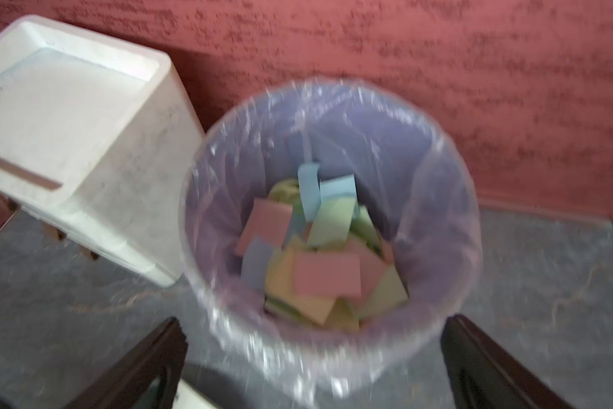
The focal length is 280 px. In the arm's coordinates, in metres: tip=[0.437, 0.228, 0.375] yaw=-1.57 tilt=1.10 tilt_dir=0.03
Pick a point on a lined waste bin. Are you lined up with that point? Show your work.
Lined waste bin: at (450, 172)
Where the gripper would land if it went straight down: (321, 360)
Error right in the picture ≈ 0.117 m
Error up in the picture ≈ 0.135 m
Picture right, in the arm's axes = (cos(yaw), sin(yaw)) = (cos(-1.57), sin(-1.57)) = (0.001, -1.000)
Picture up, in the arm's axes = (-sin(yaw), cos(yaw)) = (1.000, 0.001)
Move = error right * picture right + error up * picture up = 0.117 * (0.001, -1.000) + 0.135 * (1.000, 0.001) = (0.135, -0.117) m
Goal = tip + move = (0.437, 0.228) + (0.135, -0.117) = (0.572, 0.111) m
Length of the move = sqrt(0.135^2 + (-0.117)^2) = 0.179 m
Lined up (within 0.02 m)? 0.179 >= 0.02, so no
